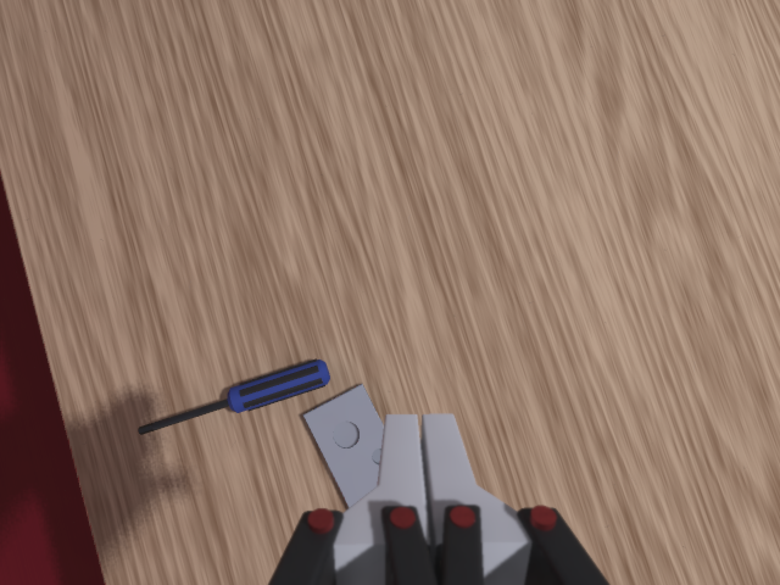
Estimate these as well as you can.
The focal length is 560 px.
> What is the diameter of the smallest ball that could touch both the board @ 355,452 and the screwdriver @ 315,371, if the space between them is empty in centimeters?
1.1 centimeters
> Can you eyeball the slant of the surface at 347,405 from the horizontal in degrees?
0°
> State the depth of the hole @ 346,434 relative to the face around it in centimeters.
0.4 centimeters
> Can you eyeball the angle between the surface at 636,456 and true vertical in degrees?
90°
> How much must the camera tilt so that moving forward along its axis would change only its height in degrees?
6°
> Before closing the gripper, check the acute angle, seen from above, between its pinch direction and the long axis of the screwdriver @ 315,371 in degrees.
17°
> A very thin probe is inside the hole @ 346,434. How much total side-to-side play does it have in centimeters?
1.9 centimeters
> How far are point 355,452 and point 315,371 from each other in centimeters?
6.4 centimeters
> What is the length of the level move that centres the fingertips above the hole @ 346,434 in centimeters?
4.8 centimeters
